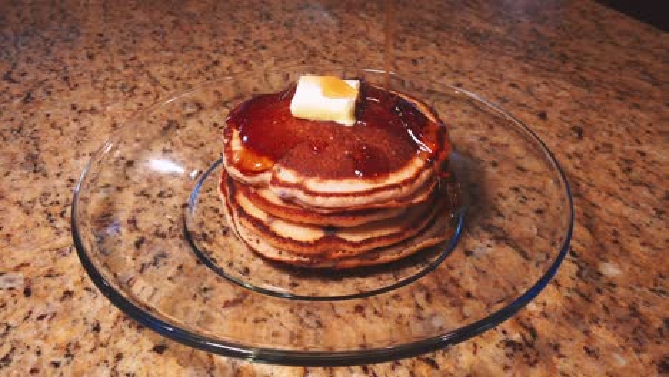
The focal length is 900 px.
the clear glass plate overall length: 253 millimetres
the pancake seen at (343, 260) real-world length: 111 millimetres
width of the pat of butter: 32 millimetres
